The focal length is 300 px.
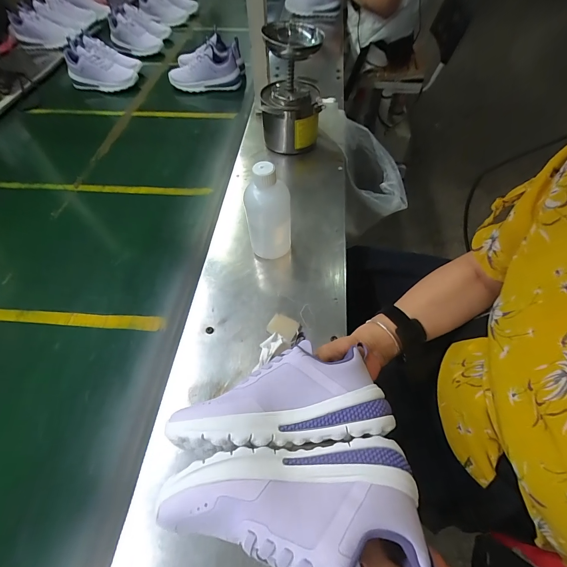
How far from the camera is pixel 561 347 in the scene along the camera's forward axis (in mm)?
230

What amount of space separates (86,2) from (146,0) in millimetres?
233

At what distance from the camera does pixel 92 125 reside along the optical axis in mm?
988

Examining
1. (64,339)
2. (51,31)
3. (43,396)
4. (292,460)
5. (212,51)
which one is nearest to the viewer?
(292,460)

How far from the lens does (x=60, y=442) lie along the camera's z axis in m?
0.437

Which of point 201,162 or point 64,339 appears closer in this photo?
point 64,339

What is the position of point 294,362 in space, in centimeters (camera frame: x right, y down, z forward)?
(1.2, 8.7, 33.0)

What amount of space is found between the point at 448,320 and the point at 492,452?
15.8 centimetres

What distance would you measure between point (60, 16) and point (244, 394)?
160.2 cm

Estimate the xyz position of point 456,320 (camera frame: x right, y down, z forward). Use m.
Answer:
(0.238, 0.051, 0.416)

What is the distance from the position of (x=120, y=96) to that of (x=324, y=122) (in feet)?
2.373

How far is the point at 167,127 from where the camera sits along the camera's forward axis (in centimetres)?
95.7

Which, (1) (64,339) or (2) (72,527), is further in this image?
(1) (64,339)

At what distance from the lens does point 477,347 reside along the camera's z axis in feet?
1.222

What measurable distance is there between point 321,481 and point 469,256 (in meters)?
0.355

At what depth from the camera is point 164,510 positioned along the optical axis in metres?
0.246

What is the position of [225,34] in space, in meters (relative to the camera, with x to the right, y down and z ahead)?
(-0.315, -1.348, 1.635)

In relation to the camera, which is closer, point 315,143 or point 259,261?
point 259,261

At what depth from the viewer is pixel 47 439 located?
0.439 metres

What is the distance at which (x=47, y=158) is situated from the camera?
106.5cm

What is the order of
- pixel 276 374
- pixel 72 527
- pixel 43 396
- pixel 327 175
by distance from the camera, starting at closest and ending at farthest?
pixel 276 374, pixel 72 527, pixel 43 396, pixel 327 175

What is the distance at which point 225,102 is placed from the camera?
111.4 centimetres
